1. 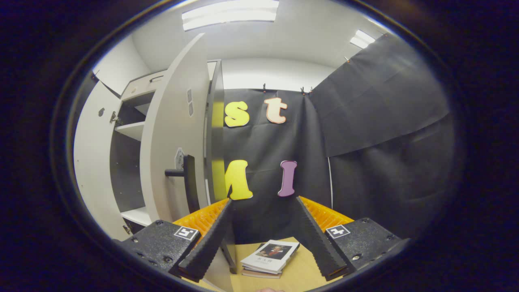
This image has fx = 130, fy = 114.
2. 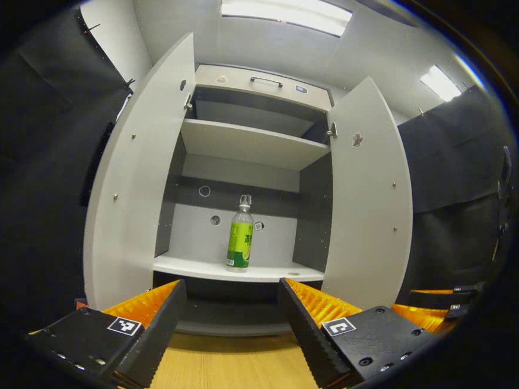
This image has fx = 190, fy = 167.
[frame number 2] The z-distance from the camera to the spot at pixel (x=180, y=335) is 12.4 inches.
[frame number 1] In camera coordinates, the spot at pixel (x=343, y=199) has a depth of 28.8 inches.
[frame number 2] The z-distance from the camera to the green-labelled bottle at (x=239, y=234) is 18.3 inches.
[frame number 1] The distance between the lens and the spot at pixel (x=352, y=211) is 24.7 inches.
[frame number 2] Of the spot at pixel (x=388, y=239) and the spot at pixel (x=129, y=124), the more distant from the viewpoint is the spot at pixel (x=388, y=239).
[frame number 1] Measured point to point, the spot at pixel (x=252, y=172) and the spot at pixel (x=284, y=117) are 21.2 inches apart.
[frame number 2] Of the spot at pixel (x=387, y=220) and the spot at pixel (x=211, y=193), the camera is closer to the spot at pixel (x=387, y=220).
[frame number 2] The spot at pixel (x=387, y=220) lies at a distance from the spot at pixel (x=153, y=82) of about 19.6 inches.
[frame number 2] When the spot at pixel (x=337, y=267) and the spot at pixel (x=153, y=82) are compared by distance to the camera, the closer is the spot at pixel (x=153, y=82).
